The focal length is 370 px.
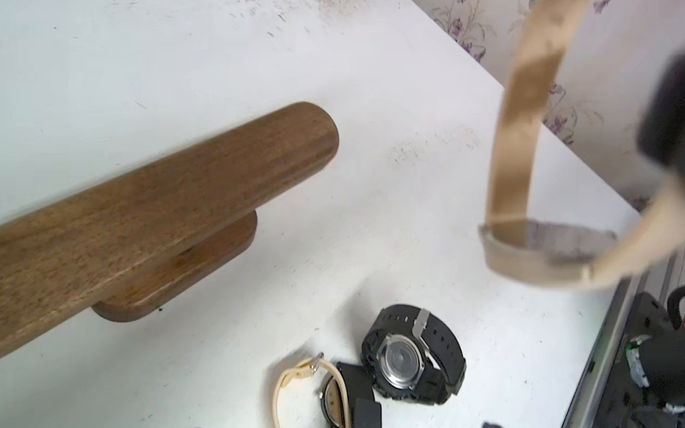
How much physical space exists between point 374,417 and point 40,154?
30.7 cm

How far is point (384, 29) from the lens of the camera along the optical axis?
0.554m

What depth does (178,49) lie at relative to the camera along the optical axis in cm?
39.5

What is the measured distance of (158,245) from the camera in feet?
0.646

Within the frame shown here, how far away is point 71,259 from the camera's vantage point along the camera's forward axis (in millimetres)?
177

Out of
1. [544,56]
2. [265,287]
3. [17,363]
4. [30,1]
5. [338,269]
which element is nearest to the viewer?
[544,56]

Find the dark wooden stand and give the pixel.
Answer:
[108, 238]

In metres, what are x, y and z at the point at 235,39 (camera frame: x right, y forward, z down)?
(-0.122, 0.432, -0.184)

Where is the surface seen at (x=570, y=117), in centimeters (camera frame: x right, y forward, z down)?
(37.5, 61.8, -14.6)

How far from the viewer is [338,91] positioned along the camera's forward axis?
0.446 meters

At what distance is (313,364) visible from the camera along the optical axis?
0.251 metres

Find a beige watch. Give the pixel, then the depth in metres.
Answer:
(519, 140), 0.100 metres

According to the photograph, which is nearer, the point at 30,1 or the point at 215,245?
the point at 215,245

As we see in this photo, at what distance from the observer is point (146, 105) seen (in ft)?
1.125

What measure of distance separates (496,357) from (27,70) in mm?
470

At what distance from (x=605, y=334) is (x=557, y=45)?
0.415 m

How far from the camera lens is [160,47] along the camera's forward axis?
1.269 ft

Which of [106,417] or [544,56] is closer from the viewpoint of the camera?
[544,56]

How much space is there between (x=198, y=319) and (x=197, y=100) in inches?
8.12
